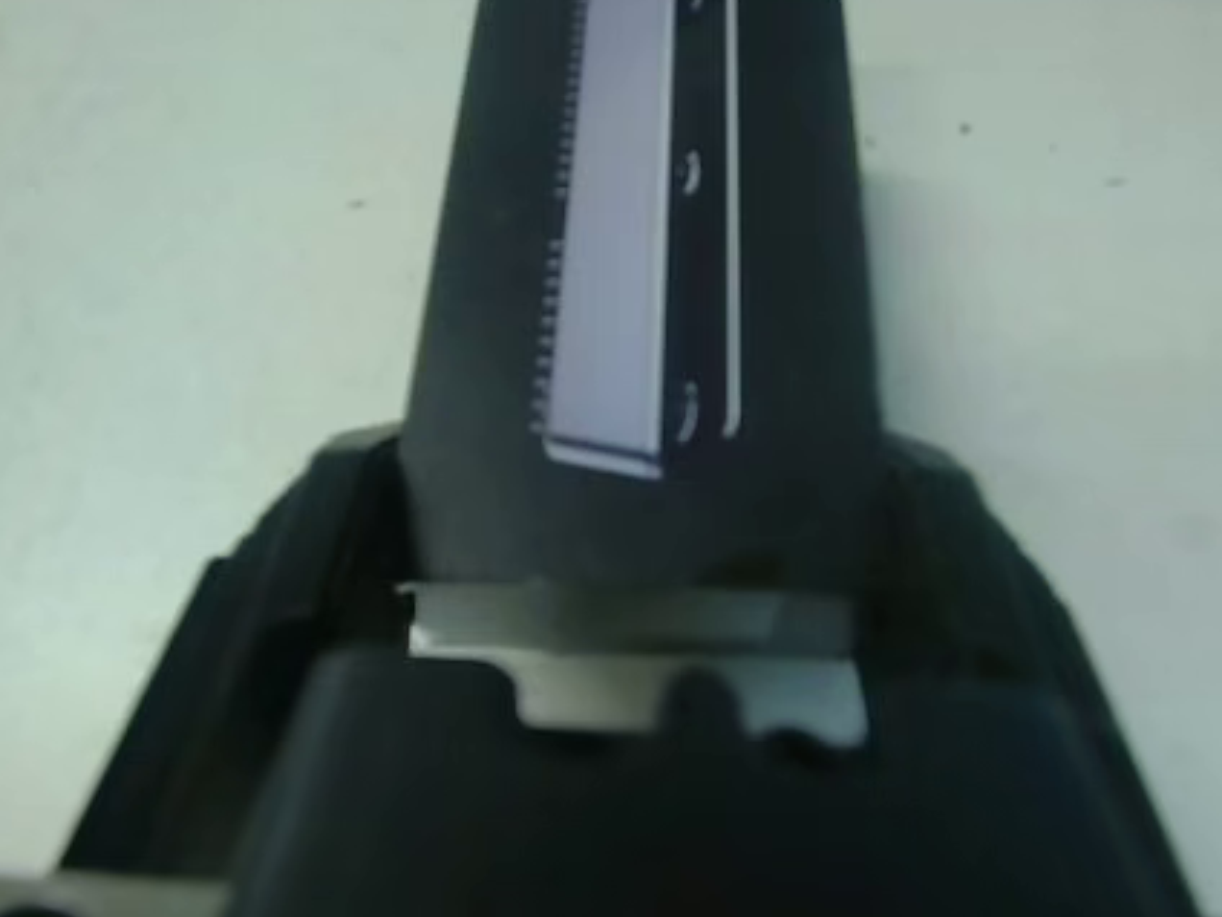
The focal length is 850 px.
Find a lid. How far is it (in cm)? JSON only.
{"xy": [638, 249], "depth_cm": 10.9}
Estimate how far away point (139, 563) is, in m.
0.136
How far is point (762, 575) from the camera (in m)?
0.092
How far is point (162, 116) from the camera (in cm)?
17.6
